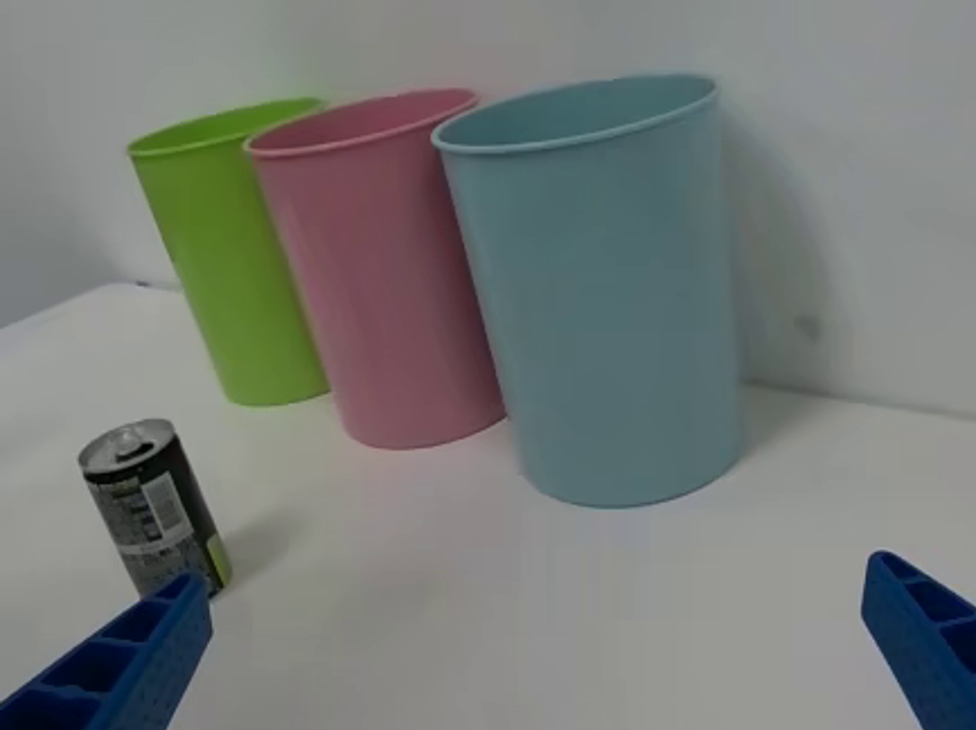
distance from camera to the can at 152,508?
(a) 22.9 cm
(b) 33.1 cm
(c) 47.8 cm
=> c
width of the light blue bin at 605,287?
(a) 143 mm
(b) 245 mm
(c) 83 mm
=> a
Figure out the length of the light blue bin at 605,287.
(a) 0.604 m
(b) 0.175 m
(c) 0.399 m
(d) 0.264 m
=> d
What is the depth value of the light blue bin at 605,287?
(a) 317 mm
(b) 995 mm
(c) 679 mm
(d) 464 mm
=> d
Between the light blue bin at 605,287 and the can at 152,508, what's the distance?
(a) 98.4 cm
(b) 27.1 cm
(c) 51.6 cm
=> b
